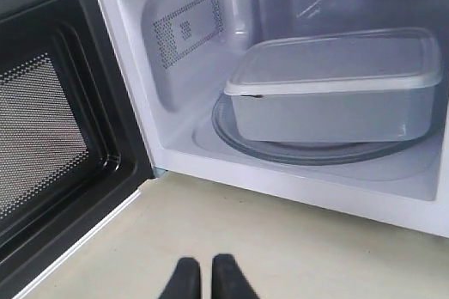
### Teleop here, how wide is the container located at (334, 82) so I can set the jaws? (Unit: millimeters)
My estimate is 173 mm.

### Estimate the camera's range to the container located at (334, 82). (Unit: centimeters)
It's about 35.5 cm away.

